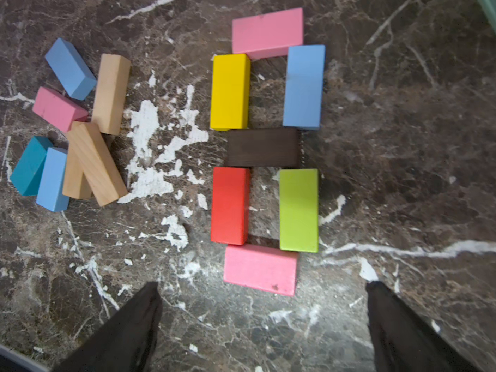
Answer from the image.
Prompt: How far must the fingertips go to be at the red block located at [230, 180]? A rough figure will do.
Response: Around 0.12 m.

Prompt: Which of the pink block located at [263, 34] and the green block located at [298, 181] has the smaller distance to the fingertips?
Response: The green block.

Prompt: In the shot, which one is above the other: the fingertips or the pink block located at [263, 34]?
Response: The pink block located at [263, 34].

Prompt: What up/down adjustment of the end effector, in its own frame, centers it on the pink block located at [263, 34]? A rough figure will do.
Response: Up: 0.09 m.

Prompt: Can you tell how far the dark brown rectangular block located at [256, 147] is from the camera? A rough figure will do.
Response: Around 0.20 m.

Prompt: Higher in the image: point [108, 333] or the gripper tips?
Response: The gripper tips.

